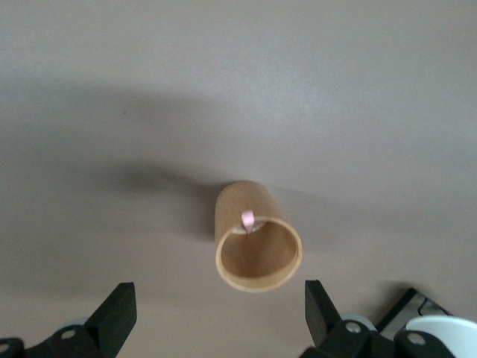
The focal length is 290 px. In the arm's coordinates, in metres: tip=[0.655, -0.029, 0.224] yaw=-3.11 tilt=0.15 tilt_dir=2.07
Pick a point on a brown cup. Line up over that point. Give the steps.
Brown cup: at (269, 253)
Going straight down, the gripper lands at: (218, 184)
Offset right in the image ≈ 0.057 m
Offset up in the image ≈ -0.068 m
Image right, in the arm's axes = (cos(yaw), sin(yaw)) = (cos(-3.11), sin(-3.11)) = (-1.000, -0.032)
Image up, in the arm's axes = (-sin(yaw), cos(yaw)) = (0.032, -1.000)
Move = offset right * image right + offset up * image up = 0.057 * (-1.000, -0.032) + (-0.068) * (0.032, -1.000) = (-0.059, 0.066) m
New position = tip + move = (0.655, -0.029) + (-0.059, 0.066) = (0.596, 0.037) m
Length of the move = sqrt((-0.059)^2 + 0.066^2) = 0.089 m
Already lined up (within 0.02 m)? 0.089 >= 0.02, so no
